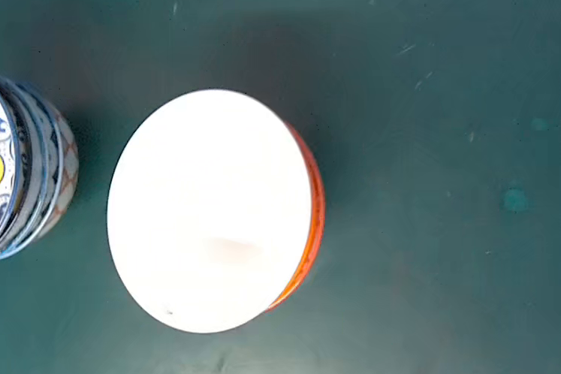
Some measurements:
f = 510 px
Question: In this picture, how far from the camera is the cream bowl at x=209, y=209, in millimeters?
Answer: 263 millimeters

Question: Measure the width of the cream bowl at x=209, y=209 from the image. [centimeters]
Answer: 11.5 centimeters

